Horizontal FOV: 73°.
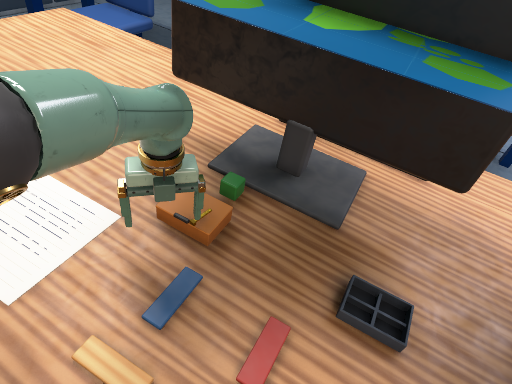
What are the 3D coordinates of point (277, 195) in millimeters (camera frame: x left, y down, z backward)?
(-51, 8, -815)

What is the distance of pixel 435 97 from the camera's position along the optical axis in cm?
63.1

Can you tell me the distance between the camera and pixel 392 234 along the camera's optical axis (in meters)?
0.80

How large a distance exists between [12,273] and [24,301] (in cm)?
6.2

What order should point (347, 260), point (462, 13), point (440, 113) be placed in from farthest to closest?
1. point (347, 260)
2. point (440, 113)
3. point (462, 13)

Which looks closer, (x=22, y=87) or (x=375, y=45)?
(x=22, y=87)

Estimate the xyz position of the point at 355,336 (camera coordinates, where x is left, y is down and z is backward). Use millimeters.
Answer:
(-173, 251, -597)

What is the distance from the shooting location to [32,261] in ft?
1.98

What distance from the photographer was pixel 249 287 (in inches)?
25.02

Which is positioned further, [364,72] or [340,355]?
[364,72]

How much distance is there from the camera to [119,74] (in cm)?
116.9

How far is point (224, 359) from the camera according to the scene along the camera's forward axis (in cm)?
53.4

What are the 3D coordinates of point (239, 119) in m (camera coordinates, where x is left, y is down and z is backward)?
(0.052, -0.227, -1.074)

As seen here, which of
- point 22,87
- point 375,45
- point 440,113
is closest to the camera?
point 22,87

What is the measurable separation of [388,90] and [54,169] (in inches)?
23.72

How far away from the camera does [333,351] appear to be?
57.1 centimetres

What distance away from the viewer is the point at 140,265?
2.079 feet

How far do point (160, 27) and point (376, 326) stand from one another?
12.822ft

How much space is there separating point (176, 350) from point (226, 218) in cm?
27.3

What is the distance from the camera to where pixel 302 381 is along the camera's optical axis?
52.8 cm

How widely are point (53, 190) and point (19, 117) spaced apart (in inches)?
23.51

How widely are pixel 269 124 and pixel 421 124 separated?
50.5 cm

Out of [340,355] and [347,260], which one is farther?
[347,260]
